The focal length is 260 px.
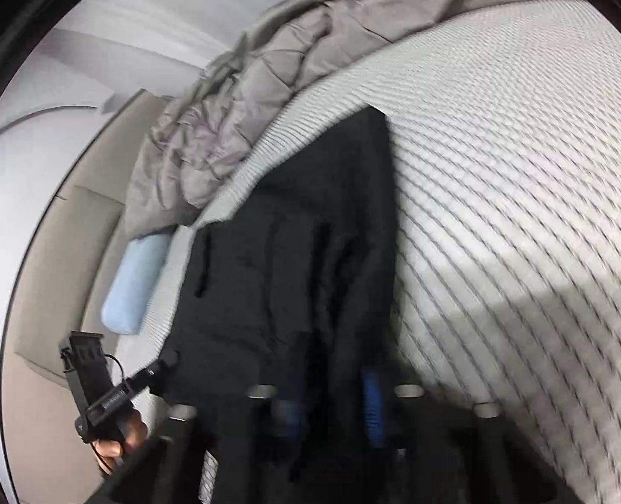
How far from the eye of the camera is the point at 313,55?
1.396ft

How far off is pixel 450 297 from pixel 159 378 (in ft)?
0.977

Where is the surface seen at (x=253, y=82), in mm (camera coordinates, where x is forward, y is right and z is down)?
(514, -135, -390)

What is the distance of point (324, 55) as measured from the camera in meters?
0.411

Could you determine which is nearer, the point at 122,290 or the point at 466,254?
the point at 466,254

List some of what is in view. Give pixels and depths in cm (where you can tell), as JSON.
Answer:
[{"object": "pants", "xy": [294, 260]}, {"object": "light blue pillow", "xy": [132, 282], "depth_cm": 77.1}, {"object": "duvet", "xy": [217, 145], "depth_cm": 63.4}]

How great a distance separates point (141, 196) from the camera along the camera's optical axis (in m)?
0.839

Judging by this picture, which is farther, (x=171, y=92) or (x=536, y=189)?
(x=171, y=92)

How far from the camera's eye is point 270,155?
0.452 meters

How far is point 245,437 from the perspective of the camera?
0.053m

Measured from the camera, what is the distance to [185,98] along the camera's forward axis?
73.8cm

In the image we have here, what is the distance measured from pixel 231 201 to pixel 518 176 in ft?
1.546

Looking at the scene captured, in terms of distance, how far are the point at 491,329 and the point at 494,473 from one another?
0.073 metres

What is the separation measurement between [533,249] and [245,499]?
0.464 ft

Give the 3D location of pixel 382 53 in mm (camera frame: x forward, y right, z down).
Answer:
(356, 114, -348)

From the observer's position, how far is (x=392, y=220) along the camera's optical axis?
155 millimetres

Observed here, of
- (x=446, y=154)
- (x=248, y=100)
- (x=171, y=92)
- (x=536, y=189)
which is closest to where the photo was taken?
(x=536, y=189)

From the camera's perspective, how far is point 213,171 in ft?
2.019
